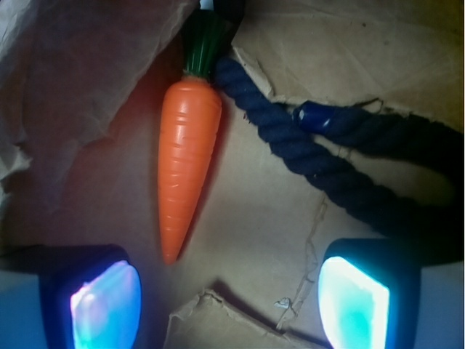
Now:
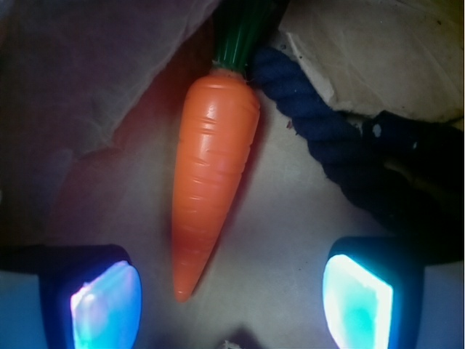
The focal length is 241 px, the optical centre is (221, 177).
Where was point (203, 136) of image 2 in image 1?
[178, 127]
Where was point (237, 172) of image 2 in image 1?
[206, 154]
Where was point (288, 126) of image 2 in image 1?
[245, 118]
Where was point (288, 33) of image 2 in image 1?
[234, 48]
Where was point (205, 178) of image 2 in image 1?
[181, 159]
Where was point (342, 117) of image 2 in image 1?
[280, 107]
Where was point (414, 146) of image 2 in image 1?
[325, 123]
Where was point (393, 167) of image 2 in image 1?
[319, 142]
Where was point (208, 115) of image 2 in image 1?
[181, 111]
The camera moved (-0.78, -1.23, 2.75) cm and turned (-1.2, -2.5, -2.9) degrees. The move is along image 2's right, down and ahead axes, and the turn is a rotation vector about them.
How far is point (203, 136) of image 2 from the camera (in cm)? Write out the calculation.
In image 1: (178, 127)
Lens distortion: small
With the camera's turn undone = (178, 127) rotated by (1.2, 2.5, 2.9) degrees = (191, 120)
Disparity in y = 120 - 136 = -16 px
Pixels from centre = 120 - 177 = -57 px
Depth = (focal length · move down - pixels from centre · move ahead) / disparity = (241 · (-1.23) - (-57) · 2.75) / (-16) = (-296.43 - (-156.75)) / (-16) = -139.68 / (-16) = 8.7 cm
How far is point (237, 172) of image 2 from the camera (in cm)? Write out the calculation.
In image 1: (206, 154)
Lens distortion: small
With the camera's turn undone = (206, 154) rotated by (1.2, 2.5, 2.9) degrees = (218, 148)
Disparity in y = 148 - 172 = -24 px
Pixels from centre = 148 - 177 = -29 px
Depth = (focal length · move down - pixels from centre · move ahead) / disparity = (241 · (-1.23) - (-29) · 2.75) / (-24) = (-296.43 - (-79.75)) / (-24) = -216.68 / (-24) = 9.0 cm
